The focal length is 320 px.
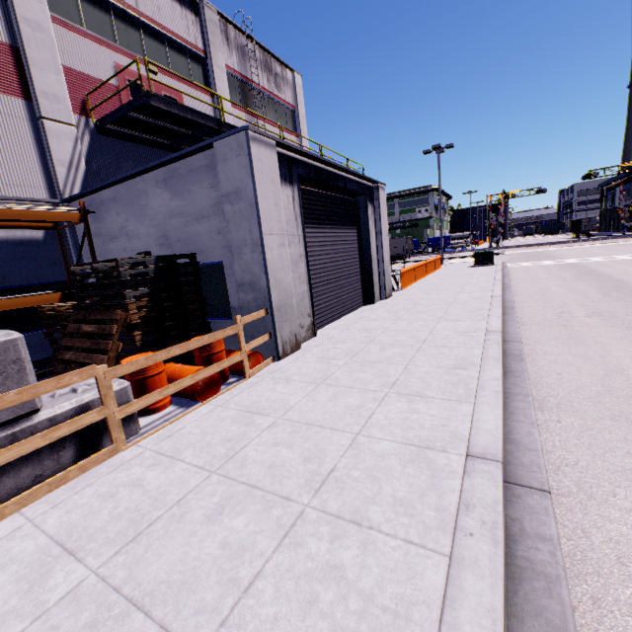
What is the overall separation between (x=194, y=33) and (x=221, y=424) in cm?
1880

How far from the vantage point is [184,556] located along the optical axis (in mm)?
2580

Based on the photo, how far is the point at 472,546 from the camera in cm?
236

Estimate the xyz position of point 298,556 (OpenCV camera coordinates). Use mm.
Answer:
(-135, 1877, 2467)

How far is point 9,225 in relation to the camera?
9.22 metres

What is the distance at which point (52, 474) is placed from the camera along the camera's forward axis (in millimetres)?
3771

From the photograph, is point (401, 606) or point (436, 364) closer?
point (401, 606)

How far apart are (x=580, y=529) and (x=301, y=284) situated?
6.83 m

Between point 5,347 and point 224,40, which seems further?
point 224,40

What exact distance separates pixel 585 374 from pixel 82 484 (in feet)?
25.0

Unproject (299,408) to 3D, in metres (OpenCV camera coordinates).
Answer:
(-0.25, 1.42, 4.88)

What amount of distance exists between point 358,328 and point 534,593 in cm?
738

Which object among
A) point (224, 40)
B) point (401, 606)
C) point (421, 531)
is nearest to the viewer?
point (401, 606)

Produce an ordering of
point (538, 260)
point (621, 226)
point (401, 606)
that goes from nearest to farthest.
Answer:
point (401, 606) → point (538, 260) → point (621, 226)

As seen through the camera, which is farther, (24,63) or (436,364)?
(24,63)

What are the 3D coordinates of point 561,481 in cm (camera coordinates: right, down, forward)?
(252, 170, 324)

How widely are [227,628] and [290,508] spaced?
1.00m

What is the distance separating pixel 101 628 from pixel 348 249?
10921 mm

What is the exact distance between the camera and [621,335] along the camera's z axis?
714cm

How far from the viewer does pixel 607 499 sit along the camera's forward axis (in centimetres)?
297

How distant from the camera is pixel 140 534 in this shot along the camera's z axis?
9.34ft

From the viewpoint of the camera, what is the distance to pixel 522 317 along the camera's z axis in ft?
31.3

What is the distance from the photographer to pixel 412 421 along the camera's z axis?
4.17 m
